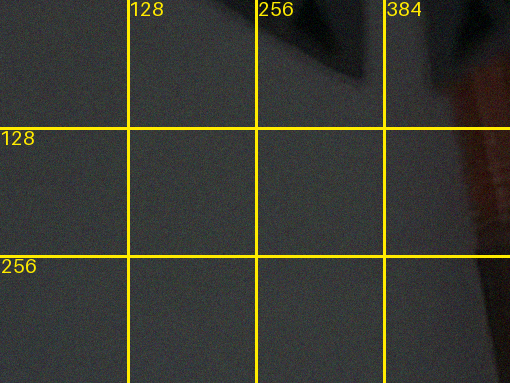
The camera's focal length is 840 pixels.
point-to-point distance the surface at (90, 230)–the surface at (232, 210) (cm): 4
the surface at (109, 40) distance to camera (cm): 23
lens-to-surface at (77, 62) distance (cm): 23
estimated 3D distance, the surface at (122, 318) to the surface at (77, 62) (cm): 7
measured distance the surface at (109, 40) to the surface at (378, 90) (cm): 8
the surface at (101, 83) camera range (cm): 23
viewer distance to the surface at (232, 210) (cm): 24
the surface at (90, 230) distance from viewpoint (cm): 23
